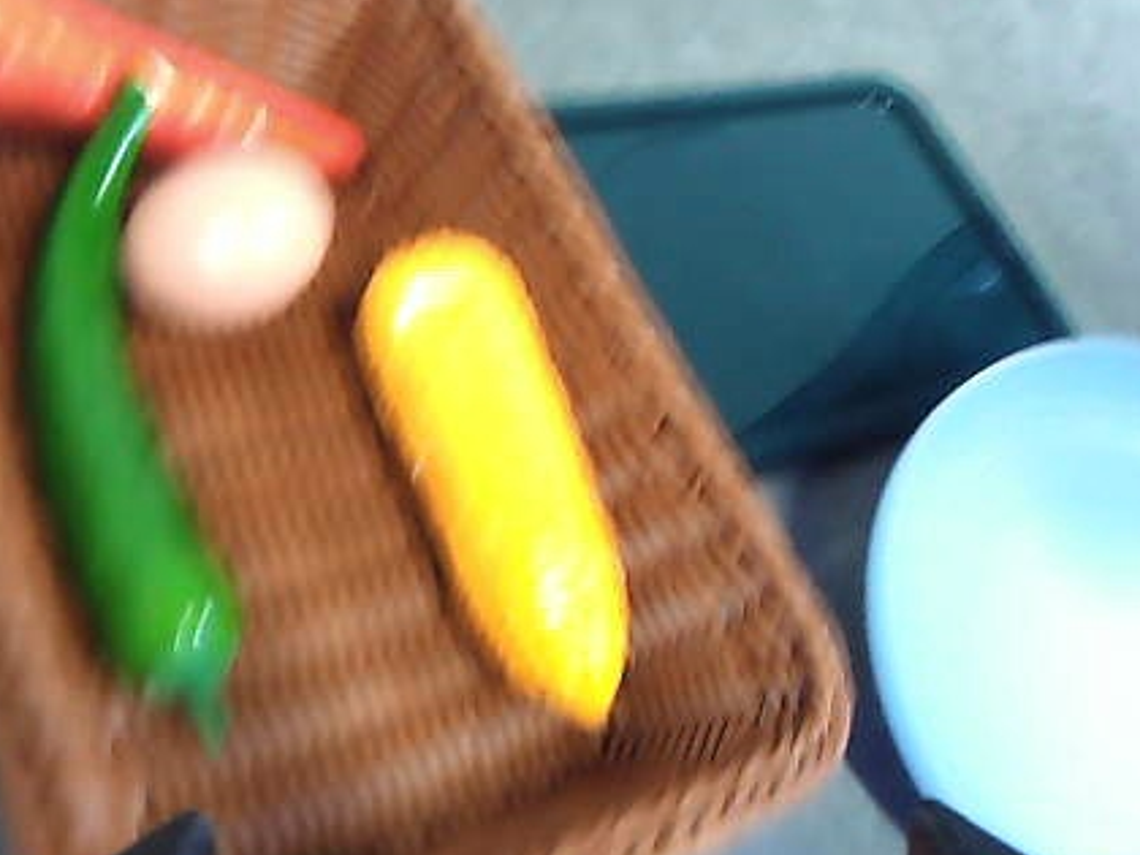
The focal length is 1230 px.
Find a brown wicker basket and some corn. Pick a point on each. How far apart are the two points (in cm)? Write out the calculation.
Brown wicker basket: pixel (356, 842), depth ≈ 30.3 cm
Corn: pixel (489, 519), depth ≈ 31.7 cm
Gap in the image plane ≈ 8.6 cm
Depth gap = 31.7 - 30.3 = 1.4 cm
Straight-line distance = √(gap in the image plane² + depth gap²) = √(8.6² + 1.4²) = 8.7 cm
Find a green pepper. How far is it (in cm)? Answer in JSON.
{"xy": [115, 462], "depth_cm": 29.0}
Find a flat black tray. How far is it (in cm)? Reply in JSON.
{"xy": [791, 248], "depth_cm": 49.1}
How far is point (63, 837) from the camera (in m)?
0.229
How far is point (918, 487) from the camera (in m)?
0.409
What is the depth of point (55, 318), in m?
0.305
